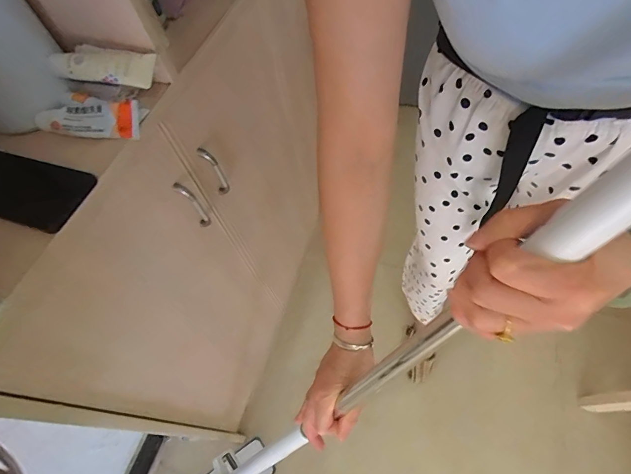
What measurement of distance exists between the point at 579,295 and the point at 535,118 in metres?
0.238

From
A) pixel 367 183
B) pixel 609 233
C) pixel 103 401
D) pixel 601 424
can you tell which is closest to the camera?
pixel 609 233

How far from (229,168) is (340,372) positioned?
0.457 meters

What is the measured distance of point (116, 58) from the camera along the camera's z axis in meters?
0.443

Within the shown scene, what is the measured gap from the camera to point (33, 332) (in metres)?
0.392

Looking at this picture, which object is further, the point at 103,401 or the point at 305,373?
the point at 305,373

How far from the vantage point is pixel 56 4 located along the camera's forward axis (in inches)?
19.91

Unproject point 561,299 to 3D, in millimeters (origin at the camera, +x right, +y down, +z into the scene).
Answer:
(142, 36, 207)

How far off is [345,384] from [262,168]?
589 mm

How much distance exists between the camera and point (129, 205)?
0.491 metres

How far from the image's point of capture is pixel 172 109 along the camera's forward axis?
50.6cm

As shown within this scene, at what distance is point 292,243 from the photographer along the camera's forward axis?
1168 millimetres

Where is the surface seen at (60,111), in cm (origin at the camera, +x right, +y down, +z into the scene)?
(-31.3, -15.4, 45.0)

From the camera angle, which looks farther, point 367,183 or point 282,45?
point 282,45

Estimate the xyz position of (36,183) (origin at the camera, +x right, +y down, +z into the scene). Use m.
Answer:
(-0.357, -0.069, 0.471)

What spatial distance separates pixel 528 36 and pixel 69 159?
0.467 m

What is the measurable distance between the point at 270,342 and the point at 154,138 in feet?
2.551

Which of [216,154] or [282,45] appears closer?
[216,154]

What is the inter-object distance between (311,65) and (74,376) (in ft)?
2.771

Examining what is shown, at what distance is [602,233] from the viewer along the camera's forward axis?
19.7cm

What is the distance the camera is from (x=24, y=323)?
379 millimetres

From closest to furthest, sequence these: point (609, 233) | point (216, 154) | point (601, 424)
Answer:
point (609, 233), point (216, 154), point (601, 424)

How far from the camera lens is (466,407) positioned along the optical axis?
1075 mm
